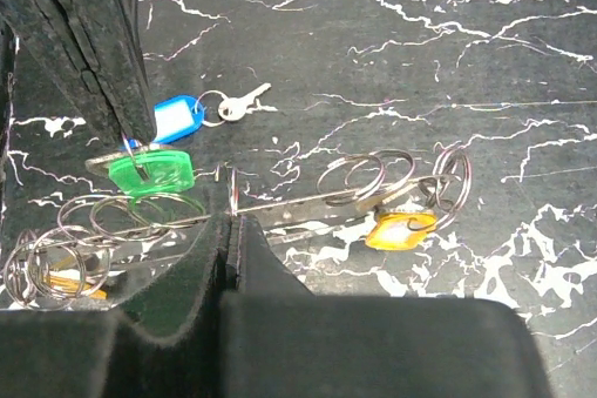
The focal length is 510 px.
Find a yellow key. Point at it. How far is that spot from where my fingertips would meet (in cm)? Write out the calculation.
Where the fingertips would meet: at (232, 224), depth: about 14.9 cm
Yellow key: at (401, 229), depth: about 25.1 cm
Forward = object depth - fingertip depth = 25.1 - 14.9 = 10.2 cm
Right of the fingertips: about 7.8 cm
Down from the fingertips: about 1.5 cm
Distance = sqrt(forward^2 + right^2 + down^2) = sqrt(10.2^2 + 7.8^2 + 1.5^2) = 12.9 cm
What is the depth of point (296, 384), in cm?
3.0
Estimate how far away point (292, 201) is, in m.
0.255
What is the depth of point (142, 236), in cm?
25.0
